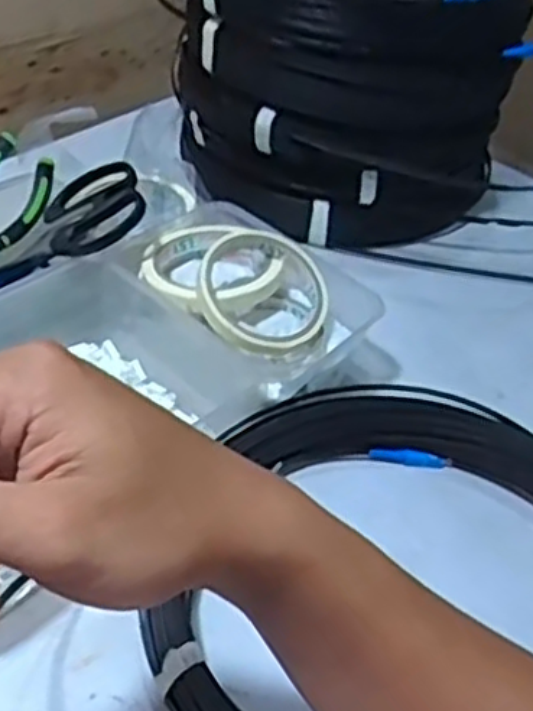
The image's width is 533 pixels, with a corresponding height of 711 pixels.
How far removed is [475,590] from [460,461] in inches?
3.52

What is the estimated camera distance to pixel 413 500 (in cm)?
56.3

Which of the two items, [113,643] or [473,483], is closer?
[113,643]

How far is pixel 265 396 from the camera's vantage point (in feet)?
1.874

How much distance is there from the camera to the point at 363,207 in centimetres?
74.8

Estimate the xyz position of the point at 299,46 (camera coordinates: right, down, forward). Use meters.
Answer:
(0.024, -0.219, 0.667)

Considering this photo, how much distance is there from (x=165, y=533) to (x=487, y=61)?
554 millimetres

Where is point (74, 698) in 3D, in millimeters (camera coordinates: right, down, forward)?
(-101, 180, 447)

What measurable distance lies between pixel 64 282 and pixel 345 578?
0.416m

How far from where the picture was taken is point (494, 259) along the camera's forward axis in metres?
0.774

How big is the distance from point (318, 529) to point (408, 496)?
0.286 m

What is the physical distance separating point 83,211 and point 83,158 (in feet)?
0.220

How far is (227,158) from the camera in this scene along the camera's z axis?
0.768 meters

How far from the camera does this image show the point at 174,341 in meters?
0.646

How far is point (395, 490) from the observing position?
0.566 m

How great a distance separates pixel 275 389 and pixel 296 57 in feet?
0.848

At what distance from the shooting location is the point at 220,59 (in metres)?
0.710

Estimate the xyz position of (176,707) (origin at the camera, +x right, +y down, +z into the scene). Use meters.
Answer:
(-0.045, 0.175, 0.424)

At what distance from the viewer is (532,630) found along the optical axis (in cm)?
50.8
